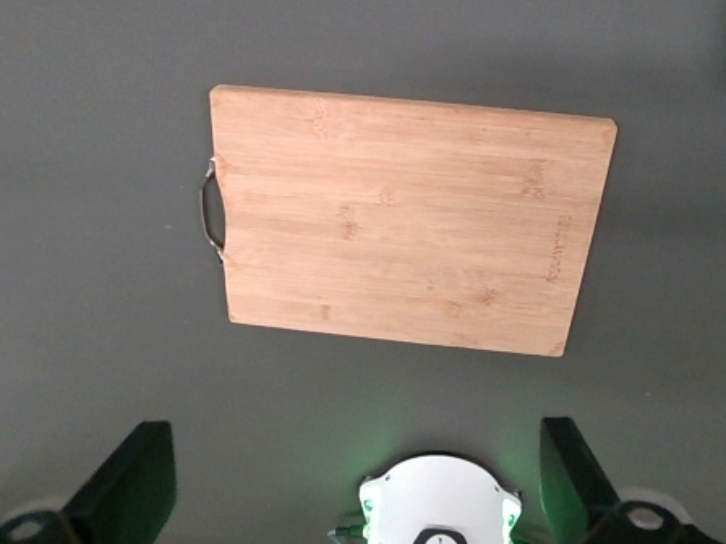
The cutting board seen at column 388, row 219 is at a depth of 0.55 m.
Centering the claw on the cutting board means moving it 0.00 m to the right and 0.03 m up.
